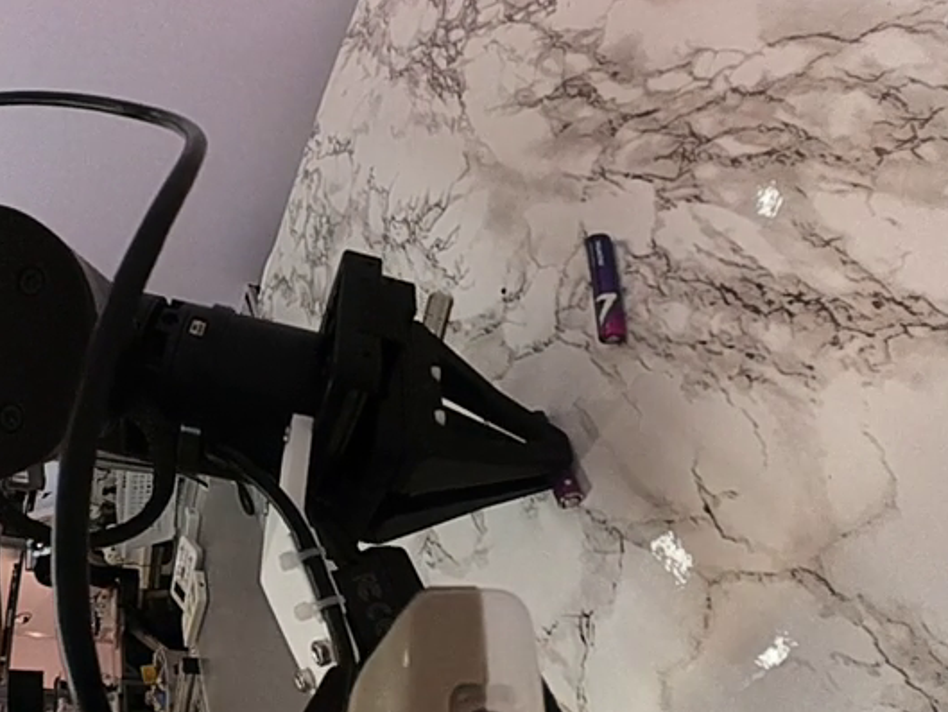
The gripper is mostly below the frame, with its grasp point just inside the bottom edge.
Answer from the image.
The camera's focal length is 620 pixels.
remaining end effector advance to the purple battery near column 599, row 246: 16.3 cm
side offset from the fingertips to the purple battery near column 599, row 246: 7.0 cm right
